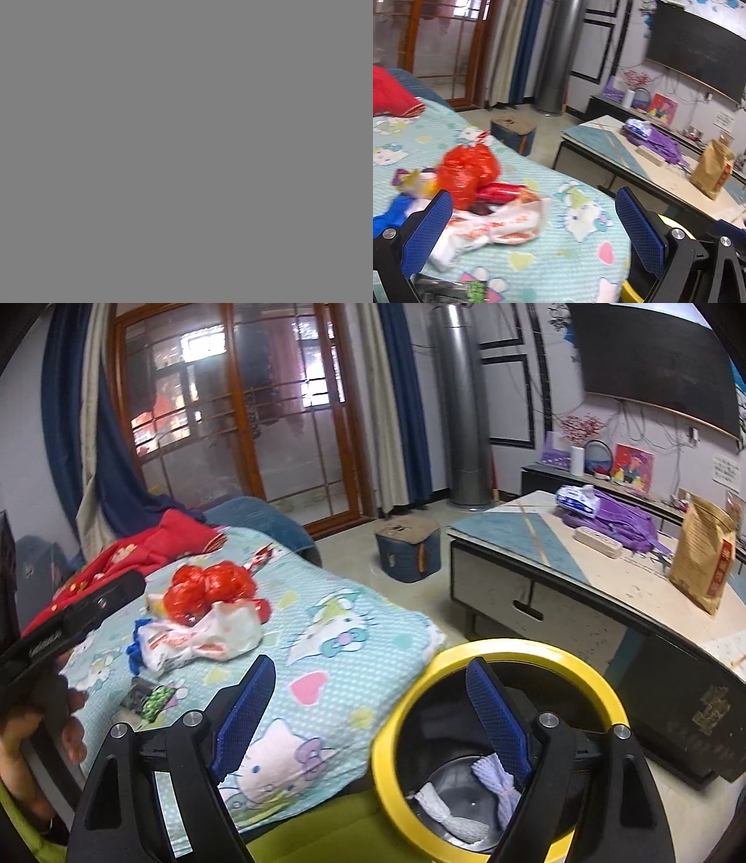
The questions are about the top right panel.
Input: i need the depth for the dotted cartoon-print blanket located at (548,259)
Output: That's 0.211 m.
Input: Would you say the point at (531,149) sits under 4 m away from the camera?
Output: yes
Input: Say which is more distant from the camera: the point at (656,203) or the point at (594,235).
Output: The point at (656,203) sits farther back.
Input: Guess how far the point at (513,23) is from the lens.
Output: Depth: 1.656 m.
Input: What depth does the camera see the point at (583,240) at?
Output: Estimated at 0.248 m.
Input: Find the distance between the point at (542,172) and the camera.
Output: It's roughly 0.369 m from the lens.
